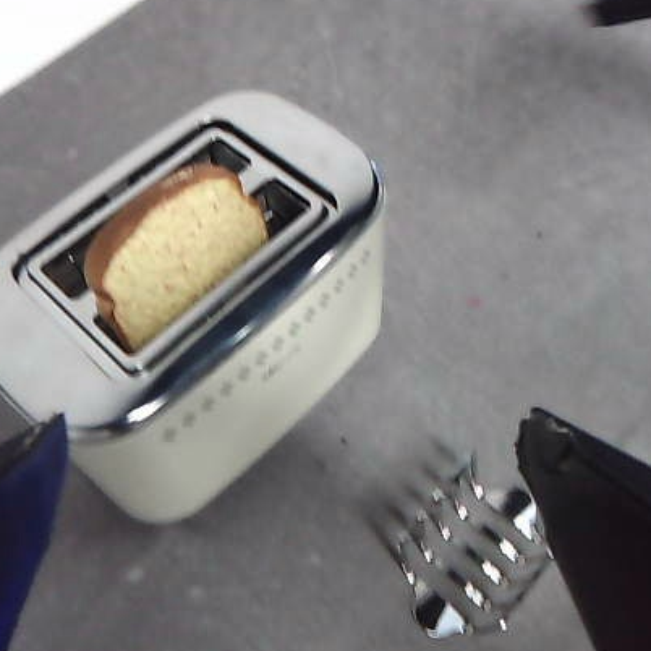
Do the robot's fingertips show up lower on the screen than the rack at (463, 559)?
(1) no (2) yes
1

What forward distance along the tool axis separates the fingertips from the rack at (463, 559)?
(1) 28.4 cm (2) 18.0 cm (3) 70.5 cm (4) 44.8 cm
1

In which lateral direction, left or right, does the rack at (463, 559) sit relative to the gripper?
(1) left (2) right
2

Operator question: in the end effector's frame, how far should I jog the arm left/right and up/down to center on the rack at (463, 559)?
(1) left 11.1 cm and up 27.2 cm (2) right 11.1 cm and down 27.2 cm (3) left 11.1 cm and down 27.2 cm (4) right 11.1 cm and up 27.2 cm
2

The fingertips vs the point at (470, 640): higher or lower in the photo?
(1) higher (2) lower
1

